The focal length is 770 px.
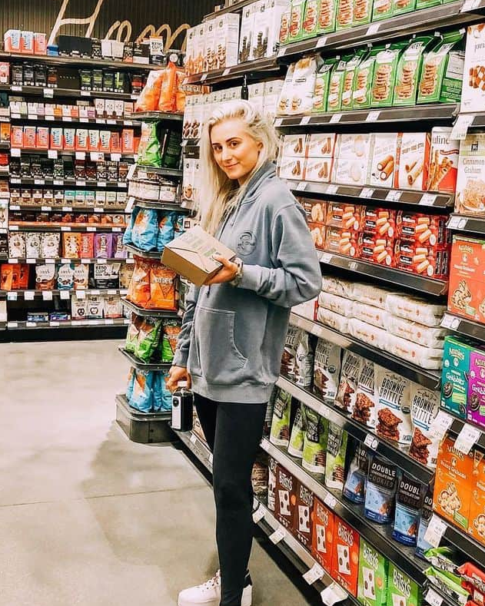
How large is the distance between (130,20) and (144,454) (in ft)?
23.3

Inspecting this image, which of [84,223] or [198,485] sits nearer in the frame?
[198,485]

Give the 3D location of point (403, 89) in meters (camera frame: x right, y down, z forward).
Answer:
(0.57, -0.75, 2.66)

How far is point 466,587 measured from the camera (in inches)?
94.8

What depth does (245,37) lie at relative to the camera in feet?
12.8

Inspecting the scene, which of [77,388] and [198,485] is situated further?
[77,388]

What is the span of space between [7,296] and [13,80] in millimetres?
2048

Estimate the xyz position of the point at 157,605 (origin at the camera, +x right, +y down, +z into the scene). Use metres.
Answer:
(-0.33, 1.19, 3.17)

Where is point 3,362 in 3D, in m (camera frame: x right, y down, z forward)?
(-2.05, 0.50, 6.71)

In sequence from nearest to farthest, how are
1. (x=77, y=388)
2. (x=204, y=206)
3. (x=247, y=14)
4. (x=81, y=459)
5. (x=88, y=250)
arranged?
1. (x=204, y=206)
2. (x=247, y=14)
3. (x=81, y=459)
4. (x=77, y=388)
5. (x=88, y=250)

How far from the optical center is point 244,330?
2.53 m

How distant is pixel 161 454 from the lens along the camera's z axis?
4785mm

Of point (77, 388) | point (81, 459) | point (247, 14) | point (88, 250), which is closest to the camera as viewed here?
point (247, 14)

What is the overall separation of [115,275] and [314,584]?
500 cm

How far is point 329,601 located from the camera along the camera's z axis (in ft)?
9.89

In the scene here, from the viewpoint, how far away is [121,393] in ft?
18.1

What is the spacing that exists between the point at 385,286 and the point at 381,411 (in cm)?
57

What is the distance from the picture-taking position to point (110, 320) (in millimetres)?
7845

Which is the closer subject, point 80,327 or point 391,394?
point 391,394

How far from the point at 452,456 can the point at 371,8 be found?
1.64 metres

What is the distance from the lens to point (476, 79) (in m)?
2.26

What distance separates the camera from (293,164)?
3459mm

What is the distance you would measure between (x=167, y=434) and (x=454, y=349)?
2.88 meters
